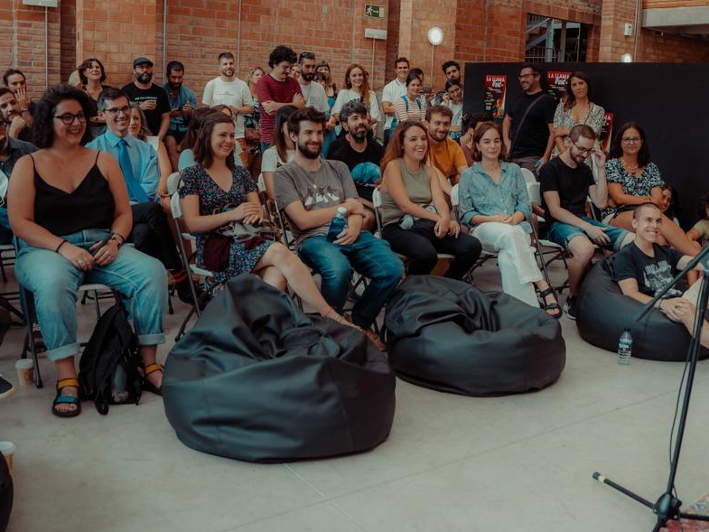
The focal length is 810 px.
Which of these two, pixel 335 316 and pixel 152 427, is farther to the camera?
pixel 335 316

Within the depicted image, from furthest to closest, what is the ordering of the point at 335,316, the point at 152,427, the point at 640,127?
the point at 640,127
the point at 335,316
the point at 152,427

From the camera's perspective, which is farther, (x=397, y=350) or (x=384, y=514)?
(x=397, y=350)

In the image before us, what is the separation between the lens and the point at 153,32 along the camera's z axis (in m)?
9.36

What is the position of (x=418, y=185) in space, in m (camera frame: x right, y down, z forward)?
(0.43, -0.53, 5.36)

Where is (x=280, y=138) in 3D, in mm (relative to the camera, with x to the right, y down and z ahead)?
(-465, -808, 5214)

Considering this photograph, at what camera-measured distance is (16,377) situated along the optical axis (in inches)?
159

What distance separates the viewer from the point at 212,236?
14.3ft

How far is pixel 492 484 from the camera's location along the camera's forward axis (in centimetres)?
297

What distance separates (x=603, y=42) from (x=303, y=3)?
5850mm

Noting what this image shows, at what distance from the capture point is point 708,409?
3.77 metres

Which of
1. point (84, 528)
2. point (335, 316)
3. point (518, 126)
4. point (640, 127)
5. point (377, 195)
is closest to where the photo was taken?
point (84, 528)

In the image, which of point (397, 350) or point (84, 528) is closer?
point (84, 528)

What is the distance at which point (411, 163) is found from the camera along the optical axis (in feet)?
17.7

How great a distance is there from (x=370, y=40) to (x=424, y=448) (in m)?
9.35

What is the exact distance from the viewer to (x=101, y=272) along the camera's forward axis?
3883 mm

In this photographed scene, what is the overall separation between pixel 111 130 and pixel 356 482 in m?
3.31

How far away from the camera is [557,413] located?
3682mm

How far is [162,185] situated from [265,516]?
328 cm

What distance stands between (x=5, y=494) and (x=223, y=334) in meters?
1.11

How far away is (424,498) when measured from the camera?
2853mm

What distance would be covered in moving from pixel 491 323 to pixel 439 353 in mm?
436

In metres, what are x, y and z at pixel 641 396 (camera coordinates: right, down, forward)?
(1.43, 0.65, 3.93)
